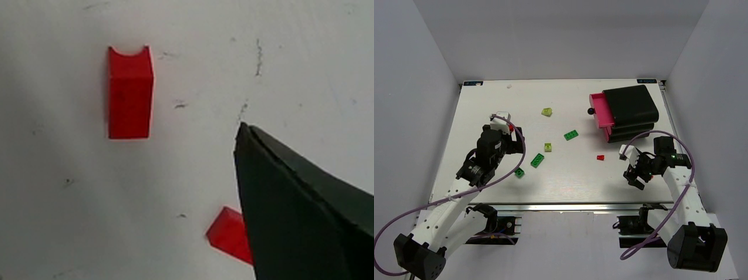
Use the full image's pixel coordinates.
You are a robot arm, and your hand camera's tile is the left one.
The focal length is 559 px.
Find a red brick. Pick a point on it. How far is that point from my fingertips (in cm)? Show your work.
Where the fingertips would meet: pixel (96, 135), depth ~ 14.9 cm
Red brick: pixel (127, 91), depth ~ 20.7 cm
Forward = object depth - fingertip depth = 20.7 - 14.9 = 5.8 cm
Right of the fingertips ~ 0.9 cm
Down from the fingertips ~ -1.0 cm
Total distance = sqrt(forward**2 + right**2 + down**2) = sqrt(5.8**2 + 0.9**2 + (-1.0)**2) = 6.0 cm
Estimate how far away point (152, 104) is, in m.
0.226
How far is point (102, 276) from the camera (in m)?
0.249
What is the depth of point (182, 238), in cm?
24.6
